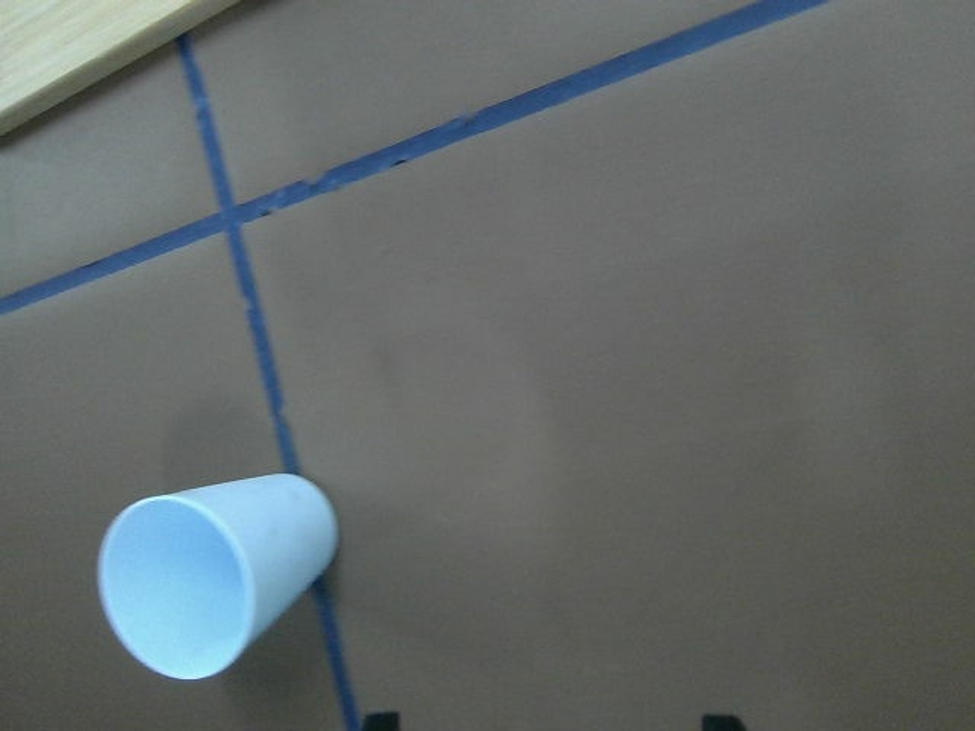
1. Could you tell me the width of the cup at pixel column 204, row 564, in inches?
Approximately 2.8 in
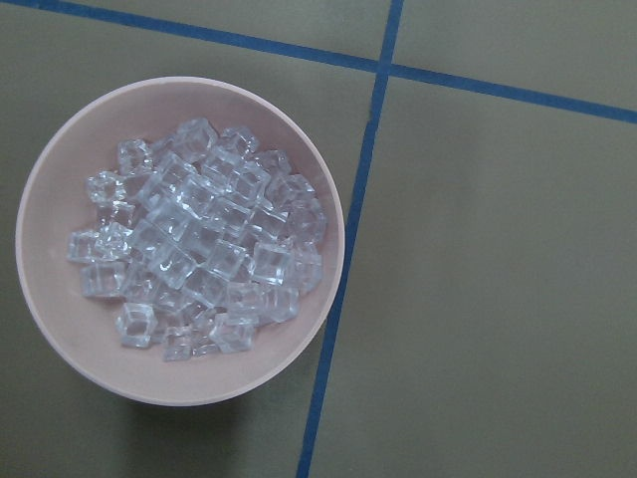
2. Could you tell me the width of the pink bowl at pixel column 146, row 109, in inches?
Approximately 7.9 in
